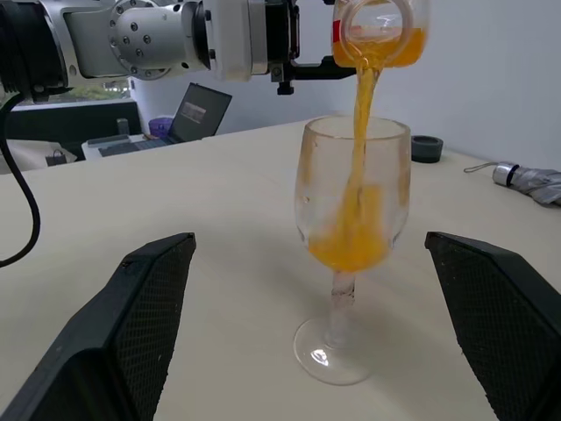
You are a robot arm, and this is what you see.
When you look at this photo, can you tell me which of the two, pixel column 370, row 25 or pixel column 50, row 14, is positioned farther away from the camera that took it? pixel column 50, row 14
Pixel column 106, row 80 is how far from pixel column 261, row 369? No need to be exact. Write numbers in words. twenty-six centimetres
Range to pixel column 261, row 369? No need to be exact. Write numbers in words. twenty-six centimetres
Which is closer: pixel column 313, row 348, pixel column 442, row 156? pixel column 313, row 348
Can you tell how far pixel column 106, row 80 is from the camera? No need to be exact. Write numbers in words. twenty-eight centimetres
Check whether the distance from the camera to pixel column 360, row 182 is below 30 centimetres. (yes/no) yes
